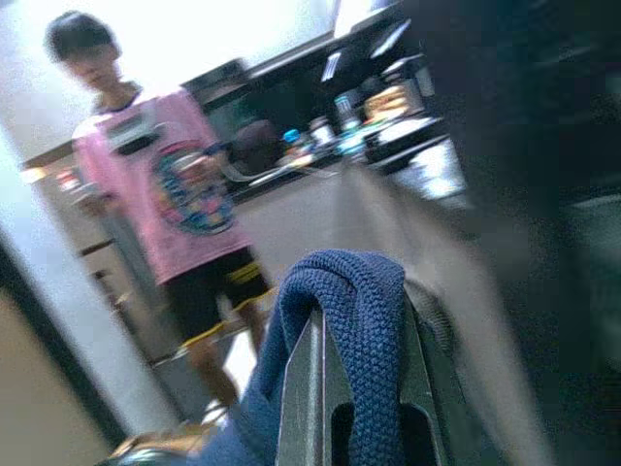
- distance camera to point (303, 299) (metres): 0.09
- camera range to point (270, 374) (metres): 0.12
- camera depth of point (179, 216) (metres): 1.23
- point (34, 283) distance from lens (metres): 1.01
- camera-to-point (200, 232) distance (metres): 1.24
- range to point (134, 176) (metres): 1.24
